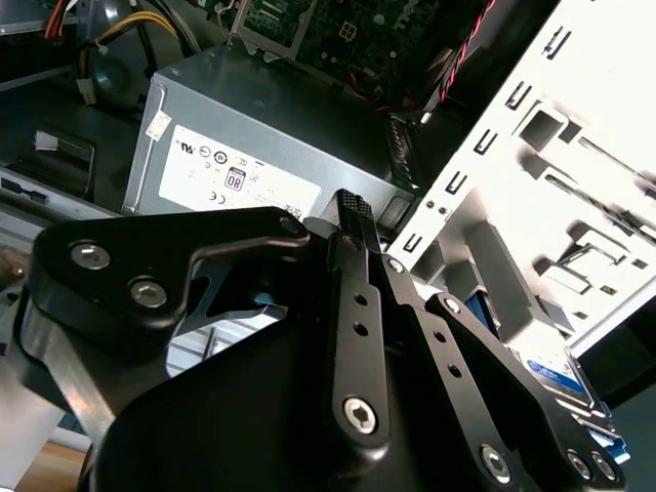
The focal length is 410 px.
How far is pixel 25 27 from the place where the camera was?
0.254 meters

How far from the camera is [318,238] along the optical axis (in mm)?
127

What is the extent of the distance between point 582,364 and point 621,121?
1614 millimetres

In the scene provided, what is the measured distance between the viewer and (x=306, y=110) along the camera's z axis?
0.240 meters

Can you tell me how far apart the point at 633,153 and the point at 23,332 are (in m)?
0.431

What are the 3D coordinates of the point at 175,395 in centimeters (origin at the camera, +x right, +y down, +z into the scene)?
(-2.3, 2.3, 6.3)

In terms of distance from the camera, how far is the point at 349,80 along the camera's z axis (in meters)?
0.309

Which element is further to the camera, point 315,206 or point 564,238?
point 564,238

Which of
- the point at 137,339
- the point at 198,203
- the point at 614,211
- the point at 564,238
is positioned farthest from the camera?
the point at 564,238

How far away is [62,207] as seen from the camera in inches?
8.39

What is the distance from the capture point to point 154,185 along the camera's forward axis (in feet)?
0.700

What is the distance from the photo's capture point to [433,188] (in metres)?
0.190

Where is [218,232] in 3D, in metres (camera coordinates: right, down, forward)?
(-0.026, -0.003, 0.096)

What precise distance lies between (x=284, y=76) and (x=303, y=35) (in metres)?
0.037

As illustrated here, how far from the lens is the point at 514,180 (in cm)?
36.2

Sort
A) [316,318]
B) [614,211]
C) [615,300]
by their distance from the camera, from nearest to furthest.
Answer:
[316,318] → [614,211] → [615,300]

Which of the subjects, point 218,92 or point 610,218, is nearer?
point 218,92

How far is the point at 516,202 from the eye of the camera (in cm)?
37.3

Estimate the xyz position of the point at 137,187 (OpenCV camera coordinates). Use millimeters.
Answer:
(-100, -30, 214)

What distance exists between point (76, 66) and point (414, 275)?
33.0cm

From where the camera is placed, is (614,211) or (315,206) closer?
(315,206)

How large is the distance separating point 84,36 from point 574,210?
0.441 metres

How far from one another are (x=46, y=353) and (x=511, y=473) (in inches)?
3.29
